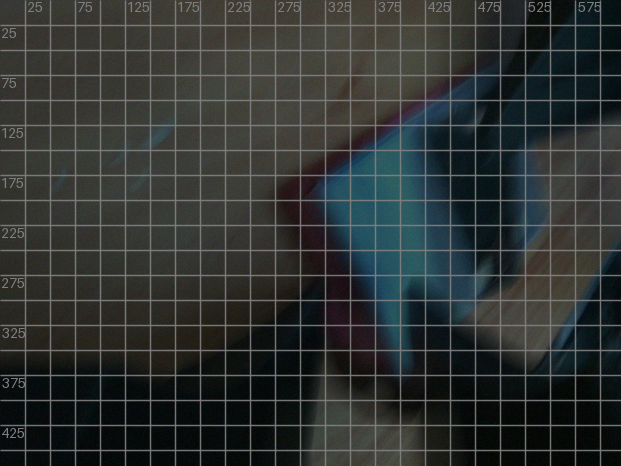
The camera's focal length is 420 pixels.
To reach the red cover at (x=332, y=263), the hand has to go left.
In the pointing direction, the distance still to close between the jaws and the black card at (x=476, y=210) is 5 centimeters.
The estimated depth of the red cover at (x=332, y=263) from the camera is 15 centimeters.
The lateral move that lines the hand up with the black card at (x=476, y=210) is 5 centimeters to the right.
